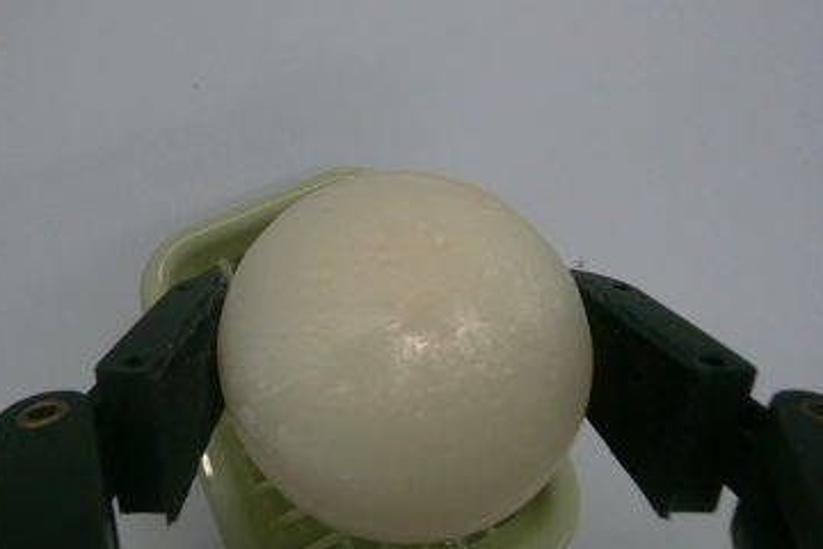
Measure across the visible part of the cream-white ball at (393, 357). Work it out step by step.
True size ≈ 6.0 cm
Endpoints: (220, 357), (590, 357)
Size in the image = 590 − 220 = 370 px
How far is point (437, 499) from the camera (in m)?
0.069
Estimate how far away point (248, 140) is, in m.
0.199
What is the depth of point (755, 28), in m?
0.231
